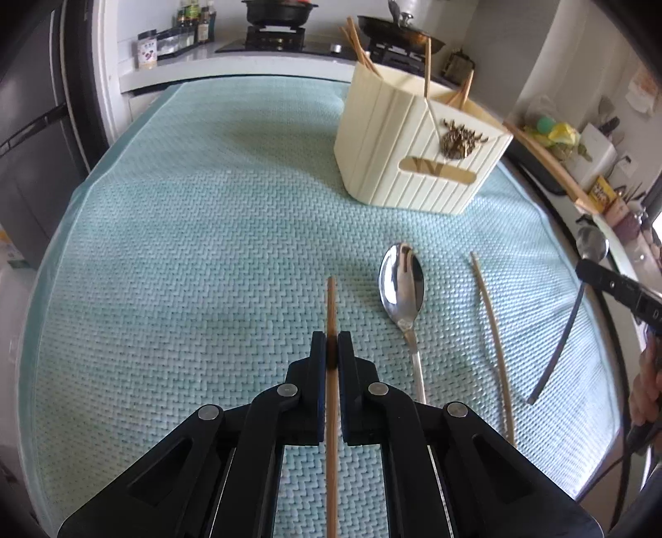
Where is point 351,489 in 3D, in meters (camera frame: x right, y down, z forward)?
(0.014, 0.135, 0.118)

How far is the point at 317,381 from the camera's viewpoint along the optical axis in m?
0.084

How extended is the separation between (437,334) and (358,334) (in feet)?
0.223

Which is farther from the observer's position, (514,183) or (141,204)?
(514,183)

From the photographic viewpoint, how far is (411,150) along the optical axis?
0.200 m

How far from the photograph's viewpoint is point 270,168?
0.862 feet

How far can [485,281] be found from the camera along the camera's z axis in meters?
0.234

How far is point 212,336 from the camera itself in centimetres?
15.8

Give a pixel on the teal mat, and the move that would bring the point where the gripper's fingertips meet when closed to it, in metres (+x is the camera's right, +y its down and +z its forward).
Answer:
(186, 248), offset (-0.118, -0.056, 0.058)

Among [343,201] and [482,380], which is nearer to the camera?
[482,380]

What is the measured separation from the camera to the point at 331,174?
0.277 m

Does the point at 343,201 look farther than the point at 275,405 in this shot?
Yes

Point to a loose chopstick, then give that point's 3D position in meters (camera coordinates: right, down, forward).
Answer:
(496, 337), at (0.154, 0.058, 0.194)

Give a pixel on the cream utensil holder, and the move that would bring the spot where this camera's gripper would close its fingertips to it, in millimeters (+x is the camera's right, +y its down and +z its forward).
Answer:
(418,141), offset (78, -150, 61)

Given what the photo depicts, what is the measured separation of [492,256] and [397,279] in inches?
6.38

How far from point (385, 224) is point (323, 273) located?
0.090 meters

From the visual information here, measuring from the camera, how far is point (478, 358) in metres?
0.183

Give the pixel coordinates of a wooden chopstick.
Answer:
(331, 306)

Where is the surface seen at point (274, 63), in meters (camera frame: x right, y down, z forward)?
(-0.126, -0.492, 0.439)

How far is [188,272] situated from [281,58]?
560 mm

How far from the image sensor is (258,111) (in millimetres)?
348
